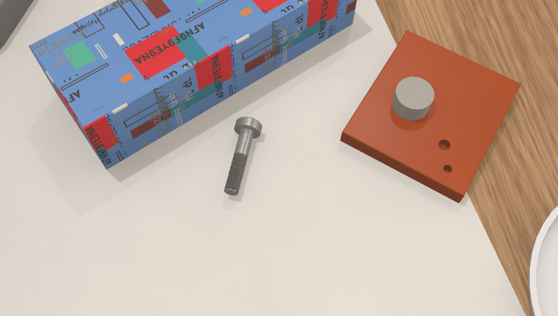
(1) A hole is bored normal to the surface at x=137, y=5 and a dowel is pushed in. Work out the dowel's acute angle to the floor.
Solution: 90°
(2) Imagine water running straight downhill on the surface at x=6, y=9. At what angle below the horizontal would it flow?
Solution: 90°
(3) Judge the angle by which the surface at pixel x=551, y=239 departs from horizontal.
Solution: 32°
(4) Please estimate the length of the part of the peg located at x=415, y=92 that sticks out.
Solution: 12 mm
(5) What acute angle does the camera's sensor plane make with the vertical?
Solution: 64°
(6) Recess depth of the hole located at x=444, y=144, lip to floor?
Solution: 6 mm
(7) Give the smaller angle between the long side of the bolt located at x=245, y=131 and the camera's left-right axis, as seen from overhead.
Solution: 78°
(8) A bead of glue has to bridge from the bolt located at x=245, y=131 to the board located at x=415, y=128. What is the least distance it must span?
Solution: 45 mm
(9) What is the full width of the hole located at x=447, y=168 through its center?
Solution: 5 mm
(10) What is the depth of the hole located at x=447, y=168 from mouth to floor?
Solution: 5 mm
